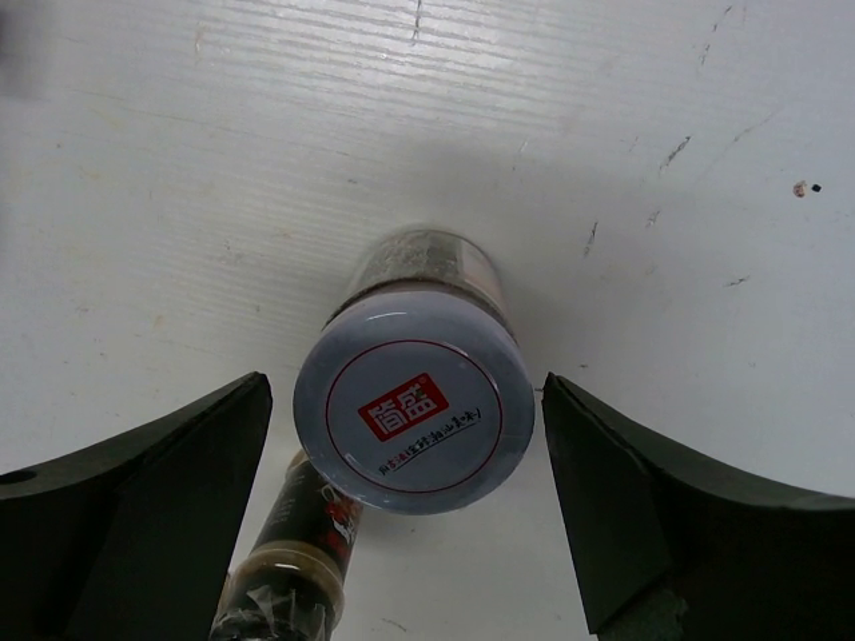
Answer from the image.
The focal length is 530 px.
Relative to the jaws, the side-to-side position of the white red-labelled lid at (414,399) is 0.3 cm right.
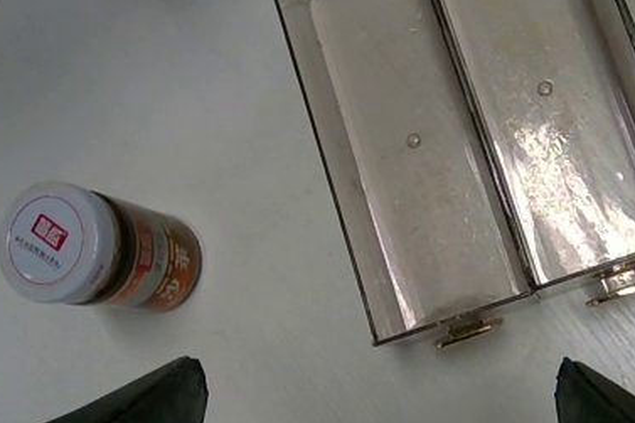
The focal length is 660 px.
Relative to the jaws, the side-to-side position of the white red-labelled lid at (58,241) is 16.7 cm left.
